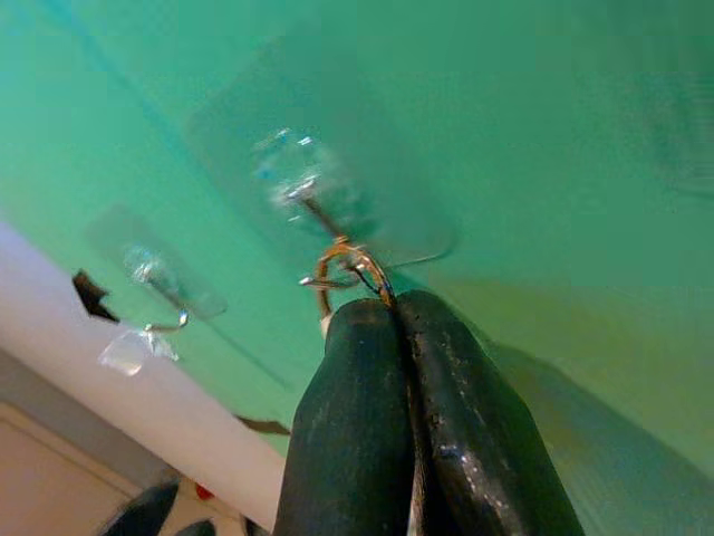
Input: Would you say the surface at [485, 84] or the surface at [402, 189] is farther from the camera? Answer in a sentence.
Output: Comparing the surface at [485, 84] with the surface at [402, 189], the object at greater depth is the surface at [402, 189].
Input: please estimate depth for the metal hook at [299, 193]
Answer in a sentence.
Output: In camera coordinates, the metal hook at [299, 193] has a depth of 108 millimeters.
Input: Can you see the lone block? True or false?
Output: False.
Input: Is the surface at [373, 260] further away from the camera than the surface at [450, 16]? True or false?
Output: True.
